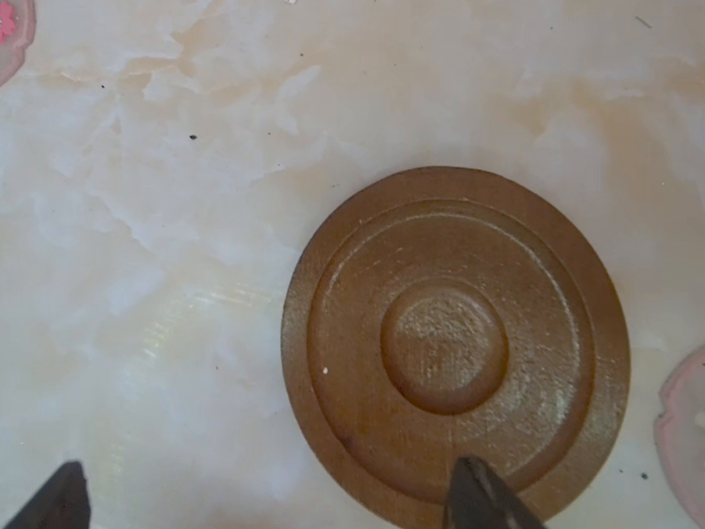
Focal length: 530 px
> Compute the depth of the surface at (171, 194) in camera coordinates. Roughly is fine. Tell me briefly.
Maybe 8 in.
> How far is the surface at (26, 484) to the surface at (104, 206)? Roughly is fine. Tell me briefly.
About 4 in, straight-line.
> How far does the camera sit from the brown coaster located at (452, 350)? Roughly is fine. Tell me briefly.
Its depth is about 7 in.
> Please verify whether the lens is less than 16 in from the surface at (63, 74).
Yes.
> Check whether the distance from the camera to the surface at (49, 133) exceeds 10 in.
No.
